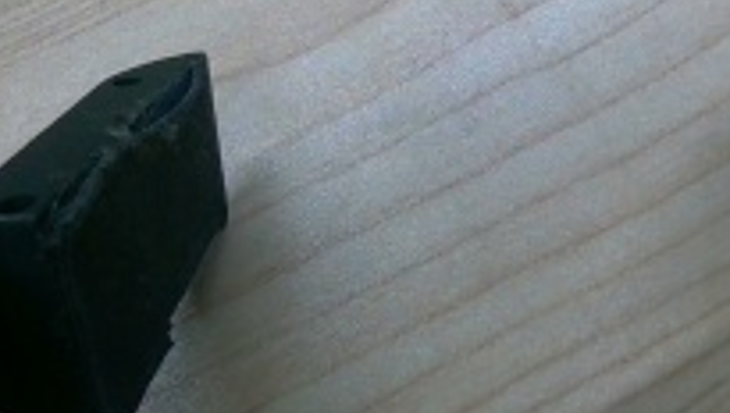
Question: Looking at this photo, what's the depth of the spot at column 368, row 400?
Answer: 9.6 centimeters

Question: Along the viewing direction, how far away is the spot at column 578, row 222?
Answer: 9.9 centimeters

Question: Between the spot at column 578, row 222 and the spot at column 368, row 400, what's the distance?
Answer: 3.4 centimeters

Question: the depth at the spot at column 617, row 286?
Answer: 9.6 centimeters

